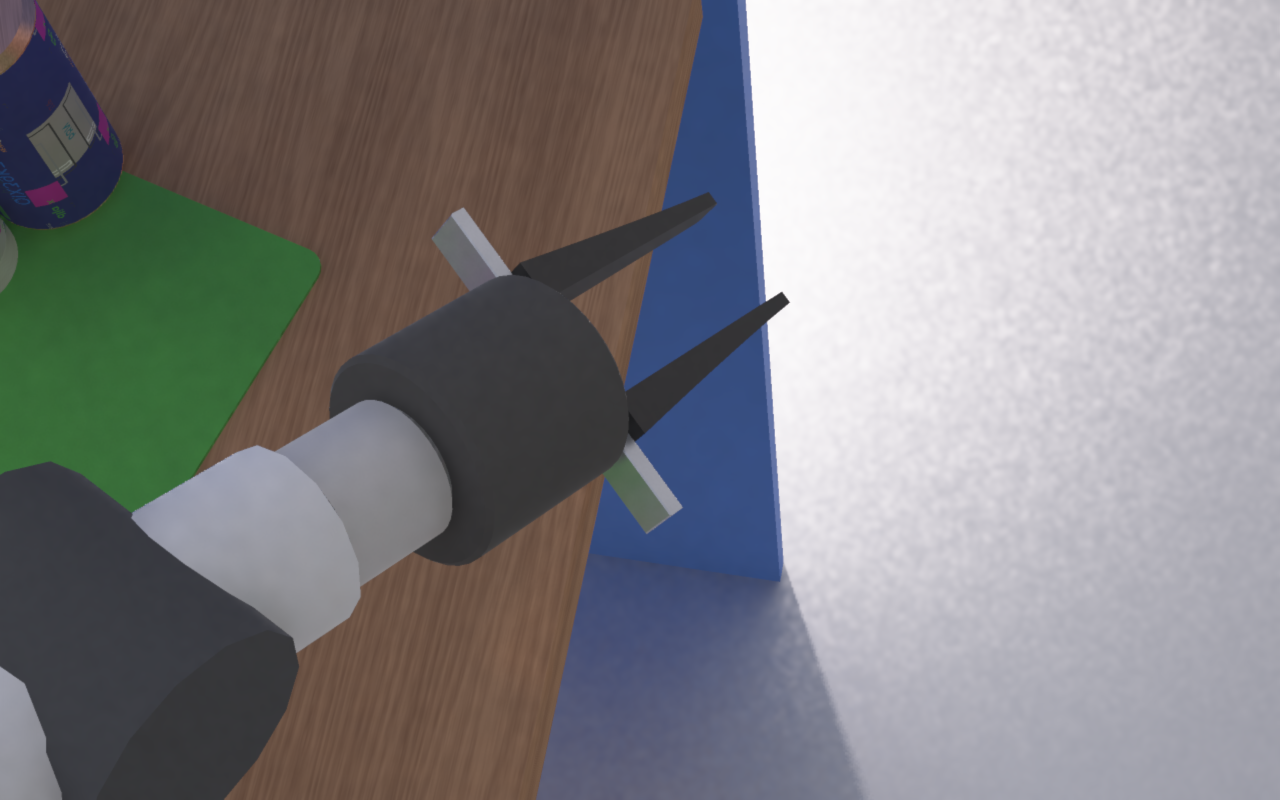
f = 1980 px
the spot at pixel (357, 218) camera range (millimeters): 913
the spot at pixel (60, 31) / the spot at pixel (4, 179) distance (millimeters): 127
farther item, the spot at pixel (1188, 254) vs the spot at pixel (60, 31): spot at pixel (1188, 254)
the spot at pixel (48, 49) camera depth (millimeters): 841
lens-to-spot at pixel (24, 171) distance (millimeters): 874
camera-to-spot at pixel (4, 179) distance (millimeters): 878
